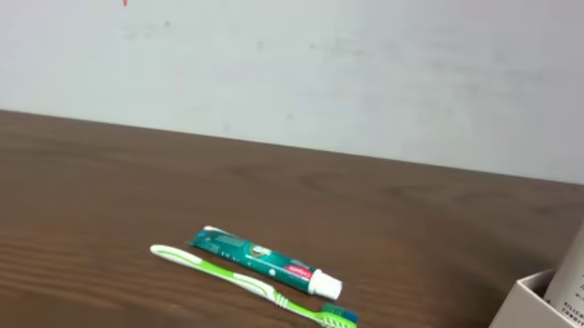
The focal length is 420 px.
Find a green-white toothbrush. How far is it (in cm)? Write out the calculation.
Position in the image: (335, 319)
Edges: (152, 252), (356, 326)
Size in the image = √((356 − 152)² + (326 − 252)²) = 217 px
Real size ≈ 18.2 cm
Distance = focal length × real size / size in the image = 420 × 18.2 / 217 = 35.2 cm
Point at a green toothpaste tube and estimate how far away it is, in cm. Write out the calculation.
Position in the image: (272, 264)
Edges: (199, 233), (340, 292)
Size in the image = √((340 − 199)² + (292 − 233)²) = 153 px
Real size ≈ 13.9 cm
Distance = focal length × real size / size in the image = 420 × 13.9 / 153 = 38.2 cm
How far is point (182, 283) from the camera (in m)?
0.349
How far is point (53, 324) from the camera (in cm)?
29.7
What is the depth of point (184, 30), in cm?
54.4
